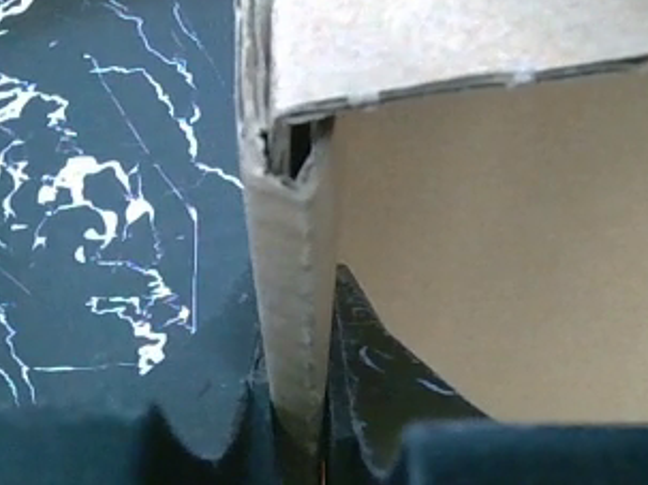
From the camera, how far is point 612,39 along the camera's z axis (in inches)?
2.39

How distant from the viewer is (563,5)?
0.063m

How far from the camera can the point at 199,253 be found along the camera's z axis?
10.78 inches

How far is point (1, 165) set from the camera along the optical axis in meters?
0.299

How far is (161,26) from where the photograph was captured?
1.107 ft

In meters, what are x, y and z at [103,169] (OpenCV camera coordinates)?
(-0.078, -0.026, 0.295)

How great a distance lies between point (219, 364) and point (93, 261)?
0.640 ft

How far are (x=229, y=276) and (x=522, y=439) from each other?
23.6 centimetres

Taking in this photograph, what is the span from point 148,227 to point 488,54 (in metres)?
0.232

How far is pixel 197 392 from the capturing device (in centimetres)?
8.3

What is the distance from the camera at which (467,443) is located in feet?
0.113

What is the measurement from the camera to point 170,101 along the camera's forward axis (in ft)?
1.027

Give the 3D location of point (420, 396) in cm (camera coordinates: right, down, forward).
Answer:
(1.0, 1.5, 8.4)

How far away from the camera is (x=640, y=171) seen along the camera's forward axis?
0.591 ft

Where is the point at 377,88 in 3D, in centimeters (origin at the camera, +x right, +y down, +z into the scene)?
(0.4, -1.1, 5.9)
